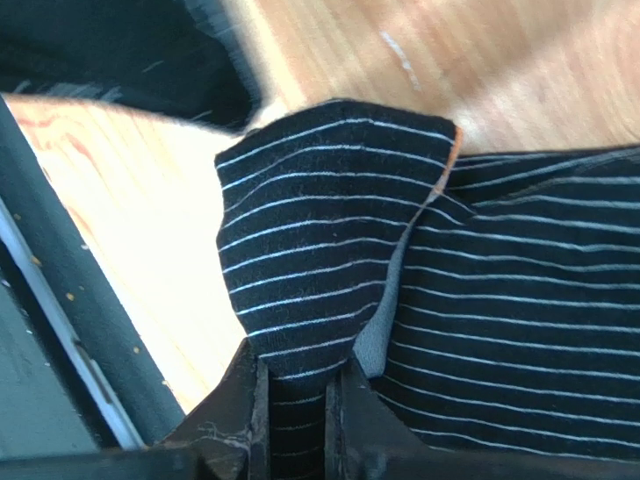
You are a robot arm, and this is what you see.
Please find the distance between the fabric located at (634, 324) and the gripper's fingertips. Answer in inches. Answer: 3.2 in
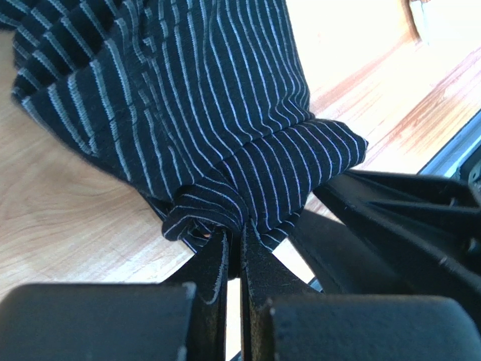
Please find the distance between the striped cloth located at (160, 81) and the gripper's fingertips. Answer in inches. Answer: 2.8 in
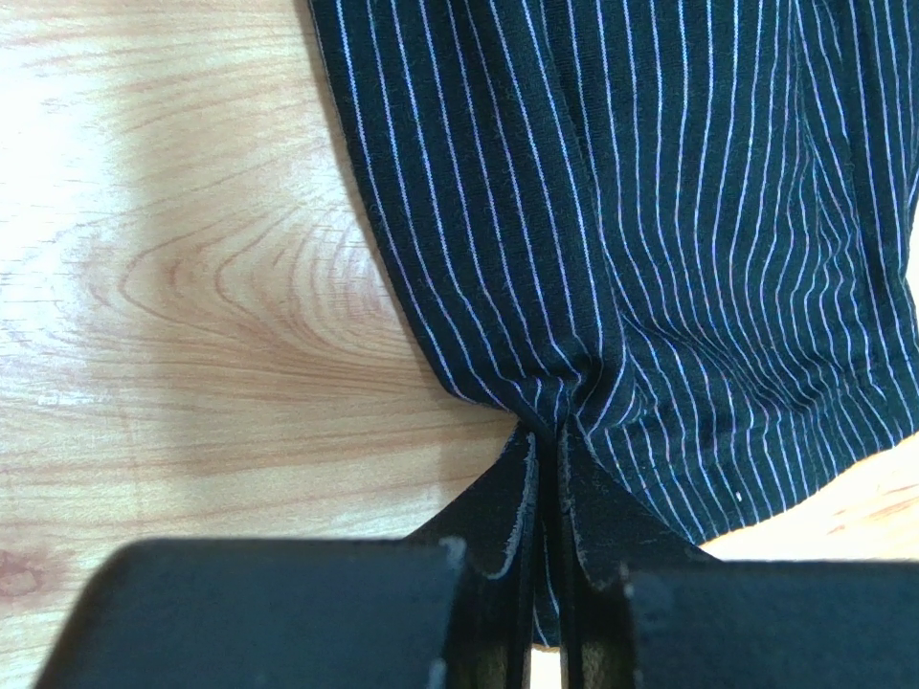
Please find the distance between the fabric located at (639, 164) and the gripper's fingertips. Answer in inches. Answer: 2.6 in
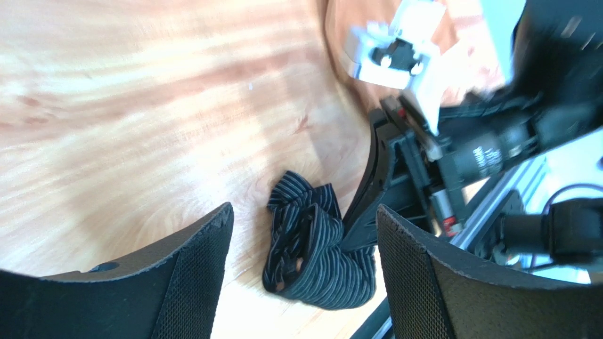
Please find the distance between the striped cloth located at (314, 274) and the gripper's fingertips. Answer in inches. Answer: 3.6 in
